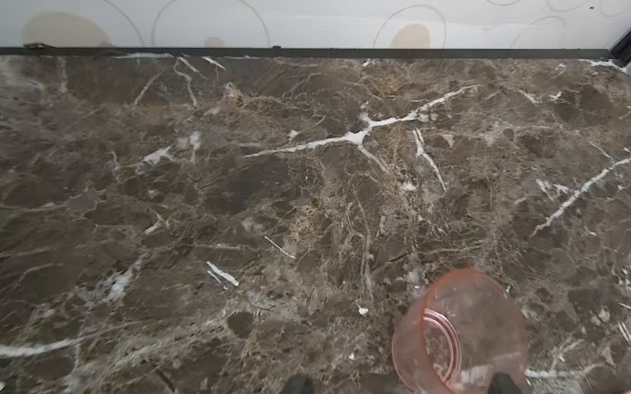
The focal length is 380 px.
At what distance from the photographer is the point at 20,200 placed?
29.0 cm

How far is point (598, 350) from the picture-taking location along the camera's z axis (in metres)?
0.301

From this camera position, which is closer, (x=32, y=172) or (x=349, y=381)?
(x=349, y=381)

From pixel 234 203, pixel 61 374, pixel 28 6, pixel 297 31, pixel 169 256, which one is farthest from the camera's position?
pixel 297 31

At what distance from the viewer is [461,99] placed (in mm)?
406

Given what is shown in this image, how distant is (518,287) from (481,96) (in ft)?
0.709

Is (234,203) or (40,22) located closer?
(234,203)

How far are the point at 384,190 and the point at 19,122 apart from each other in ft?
0.881

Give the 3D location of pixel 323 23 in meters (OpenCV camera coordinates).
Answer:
(0.011, -0.175, 0.407)

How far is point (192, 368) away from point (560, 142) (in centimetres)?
43.1

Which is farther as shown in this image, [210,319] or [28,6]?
[28,6]

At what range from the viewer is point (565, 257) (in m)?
0.338

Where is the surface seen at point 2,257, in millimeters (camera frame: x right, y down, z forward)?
(-181, 33, 274)

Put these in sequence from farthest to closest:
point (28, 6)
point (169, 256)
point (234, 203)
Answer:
1. point (28, 6)
2. point (234, 203)
3. point (169, 256)

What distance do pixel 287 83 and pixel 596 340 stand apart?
367 millimetres

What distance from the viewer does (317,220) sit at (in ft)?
1.034

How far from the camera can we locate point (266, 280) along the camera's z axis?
28.9 centimetres

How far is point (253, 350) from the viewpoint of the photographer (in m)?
0.268

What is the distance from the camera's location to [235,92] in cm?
35.5

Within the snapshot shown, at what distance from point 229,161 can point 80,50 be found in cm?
15.6

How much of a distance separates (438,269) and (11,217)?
296 millimetres

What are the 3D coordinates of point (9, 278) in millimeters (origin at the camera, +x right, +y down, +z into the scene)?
(-174, 44, 270)

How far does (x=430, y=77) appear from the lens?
41.2cm
